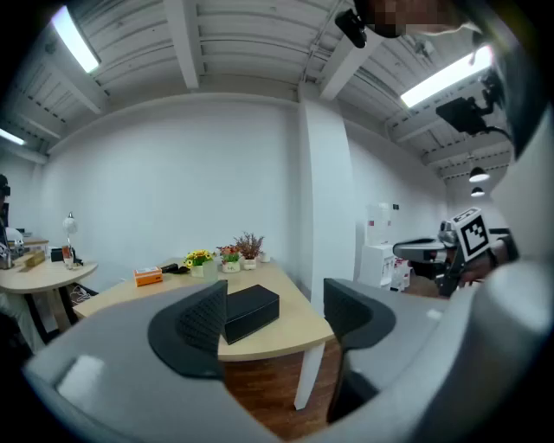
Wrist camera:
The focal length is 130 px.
box pixel	(254,309)
point (226,221) range from camera	1220 millimetres
